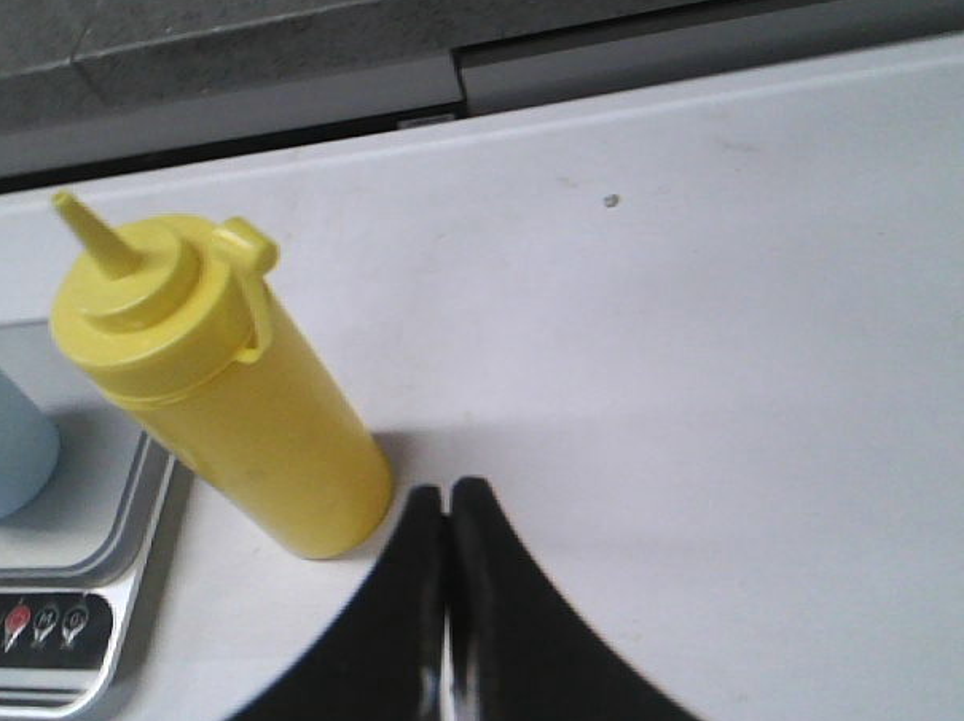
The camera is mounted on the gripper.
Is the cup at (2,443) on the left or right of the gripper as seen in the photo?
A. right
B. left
B
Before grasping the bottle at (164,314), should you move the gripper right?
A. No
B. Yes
A
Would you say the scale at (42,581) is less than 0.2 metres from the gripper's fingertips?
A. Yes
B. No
B
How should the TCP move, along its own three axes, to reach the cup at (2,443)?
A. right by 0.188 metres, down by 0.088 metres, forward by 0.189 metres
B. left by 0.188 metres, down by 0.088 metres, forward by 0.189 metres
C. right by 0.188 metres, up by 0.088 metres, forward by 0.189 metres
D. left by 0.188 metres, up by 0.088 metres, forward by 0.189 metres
B
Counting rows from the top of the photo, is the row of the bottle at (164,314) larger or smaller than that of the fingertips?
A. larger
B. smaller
B
